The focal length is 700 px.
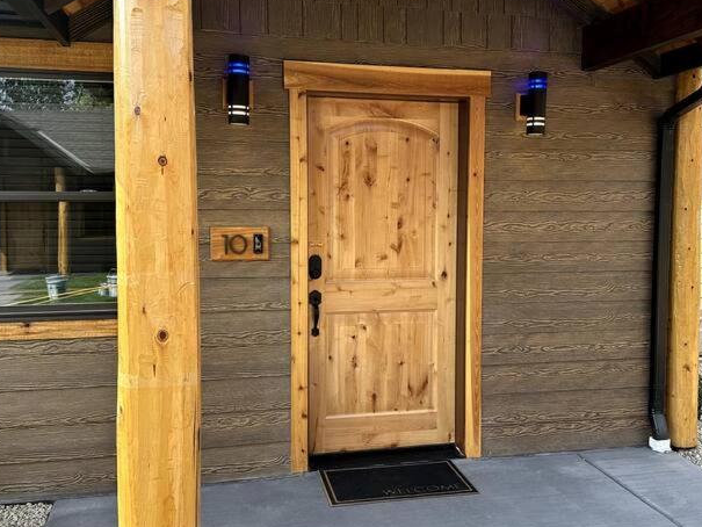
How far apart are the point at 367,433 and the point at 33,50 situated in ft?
9.01

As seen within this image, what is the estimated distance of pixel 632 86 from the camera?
4.22m

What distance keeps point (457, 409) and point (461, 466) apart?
14.3 inches

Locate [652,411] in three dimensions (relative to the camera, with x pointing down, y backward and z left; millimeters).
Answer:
(932, -4330, -1901)

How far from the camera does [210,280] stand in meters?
3.79

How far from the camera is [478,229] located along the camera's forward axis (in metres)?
4.07

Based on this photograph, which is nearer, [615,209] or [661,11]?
[661,11]

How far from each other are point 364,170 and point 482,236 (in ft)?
2.58

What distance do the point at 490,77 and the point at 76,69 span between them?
7.34 feet

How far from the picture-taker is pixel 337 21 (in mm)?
3864

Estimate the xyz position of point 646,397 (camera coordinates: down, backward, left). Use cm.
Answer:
(85, -436, -188)

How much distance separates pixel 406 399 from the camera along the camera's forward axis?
4.25 m

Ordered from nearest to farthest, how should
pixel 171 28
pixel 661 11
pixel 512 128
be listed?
pixel 171 28 → pixel 661 11 → pixel 512 128

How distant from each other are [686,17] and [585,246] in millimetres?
1445

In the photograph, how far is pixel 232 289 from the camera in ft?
12.5

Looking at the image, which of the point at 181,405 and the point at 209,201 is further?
the point at 209,201

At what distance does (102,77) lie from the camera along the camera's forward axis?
12.0 ft

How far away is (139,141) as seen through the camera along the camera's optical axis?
1.96m

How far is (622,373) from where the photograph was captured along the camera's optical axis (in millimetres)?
4324

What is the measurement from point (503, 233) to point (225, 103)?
174 centimetres

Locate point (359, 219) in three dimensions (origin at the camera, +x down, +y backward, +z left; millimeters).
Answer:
(-254, -4101, -50)

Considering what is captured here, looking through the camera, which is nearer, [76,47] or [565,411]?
[76,47]

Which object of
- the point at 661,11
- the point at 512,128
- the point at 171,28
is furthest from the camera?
the point at 512,128
